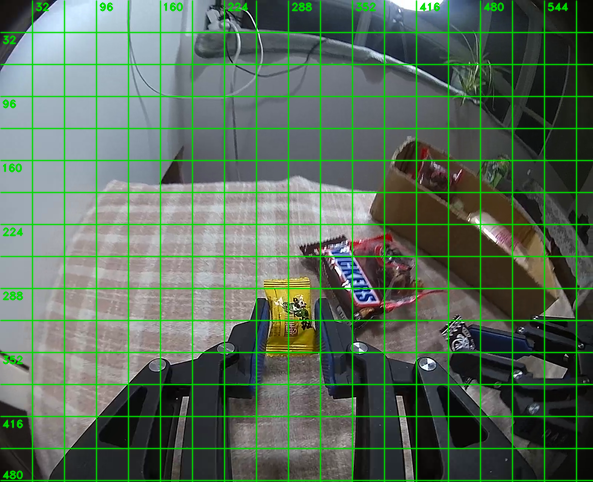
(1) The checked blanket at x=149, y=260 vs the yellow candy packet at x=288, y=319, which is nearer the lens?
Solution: the yellow candy packet
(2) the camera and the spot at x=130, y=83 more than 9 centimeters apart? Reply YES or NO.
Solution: YES
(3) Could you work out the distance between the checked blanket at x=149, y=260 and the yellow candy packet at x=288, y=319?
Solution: 12.5 centimeters
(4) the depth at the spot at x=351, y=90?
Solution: 48.4 centimeters
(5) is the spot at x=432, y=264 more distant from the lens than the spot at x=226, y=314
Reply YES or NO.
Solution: YES
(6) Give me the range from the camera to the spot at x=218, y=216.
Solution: 19.7 centimeters
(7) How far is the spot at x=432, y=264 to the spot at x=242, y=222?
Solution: 18.9 centimeters
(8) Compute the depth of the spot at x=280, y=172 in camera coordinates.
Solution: 66.4 centimeters
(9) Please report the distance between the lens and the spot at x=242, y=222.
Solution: 19.7 centimeters
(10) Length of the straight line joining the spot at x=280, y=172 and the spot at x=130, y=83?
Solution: 49.8 centimeters
